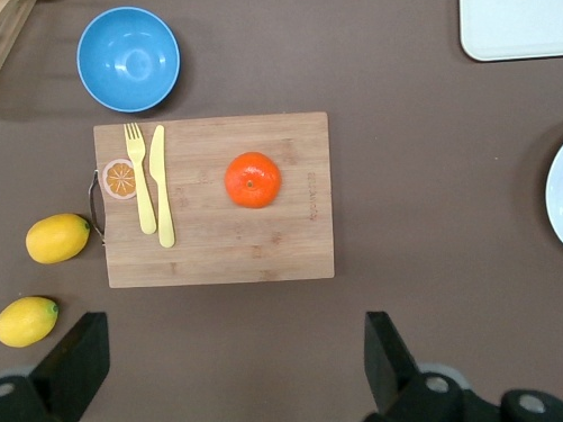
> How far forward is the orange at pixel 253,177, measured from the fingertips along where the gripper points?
15.6 in
